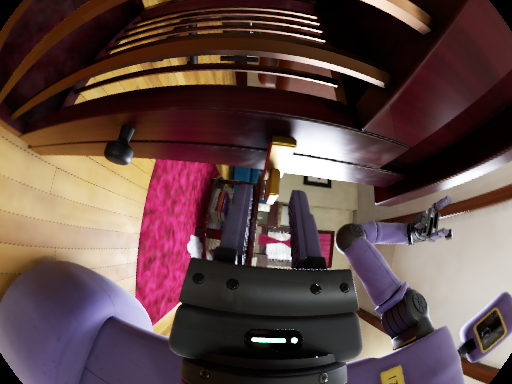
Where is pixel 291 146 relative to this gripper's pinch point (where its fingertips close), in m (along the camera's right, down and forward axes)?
(0.009, -0.028, -0.031)

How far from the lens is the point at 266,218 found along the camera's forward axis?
3436 millimetres

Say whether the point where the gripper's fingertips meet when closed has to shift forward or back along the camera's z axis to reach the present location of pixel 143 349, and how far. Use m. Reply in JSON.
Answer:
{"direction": "forward", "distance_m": 0.030}

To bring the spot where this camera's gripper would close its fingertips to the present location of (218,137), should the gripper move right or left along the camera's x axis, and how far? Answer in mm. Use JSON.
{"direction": "left", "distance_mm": 35}

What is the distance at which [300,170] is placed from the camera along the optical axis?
15.7cm

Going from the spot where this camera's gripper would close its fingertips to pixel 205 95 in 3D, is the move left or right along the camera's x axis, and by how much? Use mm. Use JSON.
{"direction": "left", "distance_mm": 38}

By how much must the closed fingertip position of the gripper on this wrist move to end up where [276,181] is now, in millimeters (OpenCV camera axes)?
(4, -10, -3)

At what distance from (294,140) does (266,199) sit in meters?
0.059

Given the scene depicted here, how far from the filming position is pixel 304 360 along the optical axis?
3.4 centimetres

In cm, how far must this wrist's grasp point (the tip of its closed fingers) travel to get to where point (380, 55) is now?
24.0

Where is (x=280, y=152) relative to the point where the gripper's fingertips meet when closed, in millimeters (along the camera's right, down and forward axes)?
(4, -26, -24)

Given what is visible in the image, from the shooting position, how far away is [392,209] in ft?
7.375

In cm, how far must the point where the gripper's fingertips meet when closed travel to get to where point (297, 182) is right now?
338.7

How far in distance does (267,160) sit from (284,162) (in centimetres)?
1.2

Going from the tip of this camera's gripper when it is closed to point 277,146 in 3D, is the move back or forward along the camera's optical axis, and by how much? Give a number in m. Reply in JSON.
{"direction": "back", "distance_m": 0.031}

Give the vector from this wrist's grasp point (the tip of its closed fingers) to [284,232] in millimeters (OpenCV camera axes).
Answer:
(542, 782, 3312)

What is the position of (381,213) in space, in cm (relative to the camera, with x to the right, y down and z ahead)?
(209.0, 35.8, 252.2)

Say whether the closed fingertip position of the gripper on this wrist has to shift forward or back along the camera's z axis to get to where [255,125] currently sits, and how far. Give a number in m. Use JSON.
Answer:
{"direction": "back", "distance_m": 0.033}

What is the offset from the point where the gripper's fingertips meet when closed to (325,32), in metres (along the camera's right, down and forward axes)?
(0.103, -0.263, 0.071)
